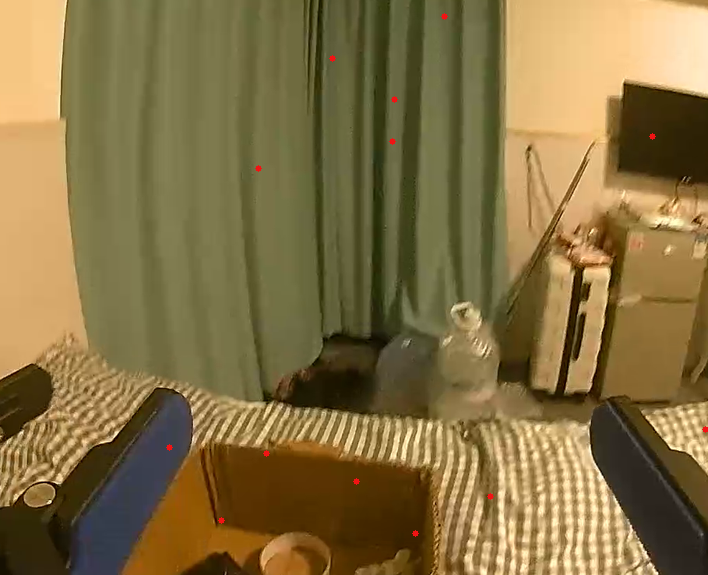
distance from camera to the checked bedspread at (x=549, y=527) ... 50.6 centimetres
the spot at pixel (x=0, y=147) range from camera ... 69.8 centimetres
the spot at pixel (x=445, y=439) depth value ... 75.7 centimetres
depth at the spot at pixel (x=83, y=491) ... 7.2 centimetres
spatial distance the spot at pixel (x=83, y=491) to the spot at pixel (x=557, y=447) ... 70.5 centimetres
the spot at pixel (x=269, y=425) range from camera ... 78.0 centimetres
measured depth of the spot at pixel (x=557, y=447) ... 64.9 centimetres
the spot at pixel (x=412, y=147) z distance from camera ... 226.0 centimetres
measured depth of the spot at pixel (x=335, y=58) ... 226.7 centimetres
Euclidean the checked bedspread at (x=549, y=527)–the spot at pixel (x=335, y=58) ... 232.1 centimetres
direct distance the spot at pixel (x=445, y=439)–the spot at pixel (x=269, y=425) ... 29.1 centimetres
